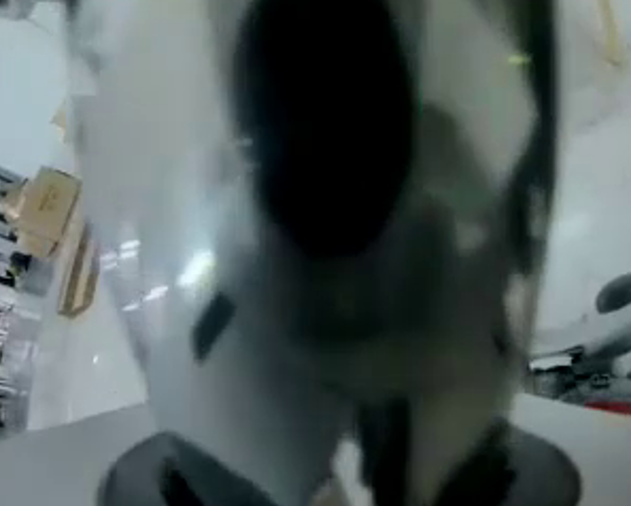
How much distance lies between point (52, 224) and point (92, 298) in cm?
162.2

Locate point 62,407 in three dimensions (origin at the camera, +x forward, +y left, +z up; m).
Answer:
(2.572, 2.457, -1.555)

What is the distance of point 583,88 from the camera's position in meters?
0.697

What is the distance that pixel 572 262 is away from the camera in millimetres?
646

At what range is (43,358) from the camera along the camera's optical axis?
2634mm

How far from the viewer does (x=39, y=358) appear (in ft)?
8.565

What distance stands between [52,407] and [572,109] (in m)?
4.222

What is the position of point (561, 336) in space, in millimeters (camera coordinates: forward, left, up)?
(334, -302, -110)

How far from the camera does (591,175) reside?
651mm

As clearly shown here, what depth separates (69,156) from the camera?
3.547 meters

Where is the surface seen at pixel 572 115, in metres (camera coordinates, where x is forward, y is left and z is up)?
(0.709, -0.734, 0.377)

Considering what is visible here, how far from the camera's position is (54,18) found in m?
2.033

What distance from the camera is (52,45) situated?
226.8 cm

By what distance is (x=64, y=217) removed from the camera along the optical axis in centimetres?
351.2
